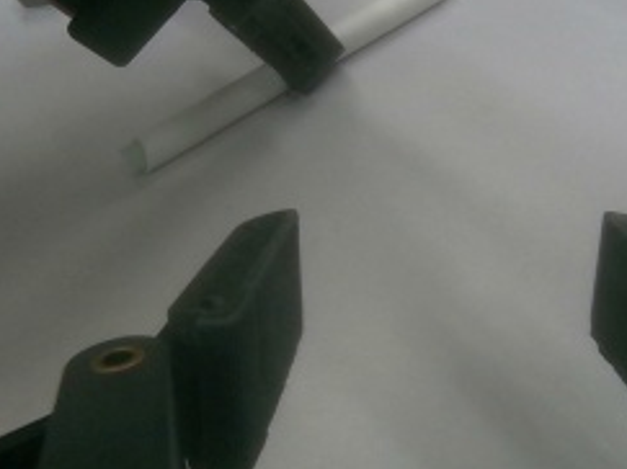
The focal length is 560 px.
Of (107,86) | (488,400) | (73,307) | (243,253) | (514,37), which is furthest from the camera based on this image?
(107,86)

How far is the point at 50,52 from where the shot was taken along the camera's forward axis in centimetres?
26.0

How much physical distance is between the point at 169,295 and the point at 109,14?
0.269ft

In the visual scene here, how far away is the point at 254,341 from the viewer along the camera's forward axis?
75mm

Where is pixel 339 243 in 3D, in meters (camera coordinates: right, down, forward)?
(0.009, 0.003, 0.176)

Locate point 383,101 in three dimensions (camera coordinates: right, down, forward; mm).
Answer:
(26, -49, 203)

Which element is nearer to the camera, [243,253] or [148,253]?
[243,253]

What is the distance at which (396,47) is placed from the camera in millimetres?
217

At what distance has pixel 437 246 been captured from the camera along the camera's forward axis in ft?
0.55

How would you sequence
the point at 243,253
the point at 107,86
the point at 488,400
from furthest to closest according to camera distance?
the point at 107,86 → the point at 488,400 → the point at 243,253

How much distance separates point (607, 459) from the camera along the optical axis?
0.13 m

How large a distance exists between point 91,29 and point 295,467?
0.425ft

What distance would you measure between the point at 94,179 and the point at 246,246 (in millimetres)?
143

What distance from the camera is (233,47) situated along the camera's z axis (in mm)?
237

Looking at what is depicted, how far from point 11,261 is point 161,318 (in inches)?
2.39

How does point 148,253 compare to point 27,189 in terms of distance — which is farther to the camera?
point 27,189

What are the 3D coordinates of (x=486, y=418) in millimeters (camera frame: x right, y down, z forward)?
(44, 47, 138)

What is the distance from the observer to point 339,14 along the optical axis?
0.23 metres

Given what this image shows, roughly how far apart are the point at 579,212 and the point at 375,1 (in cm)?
13.1

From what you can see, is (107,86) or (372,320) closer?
(372,320)

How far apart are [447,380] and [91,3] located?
5.49 inches

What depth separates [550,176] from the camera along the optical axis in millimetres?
171

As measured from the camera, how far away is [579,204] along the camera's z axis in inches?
6.42
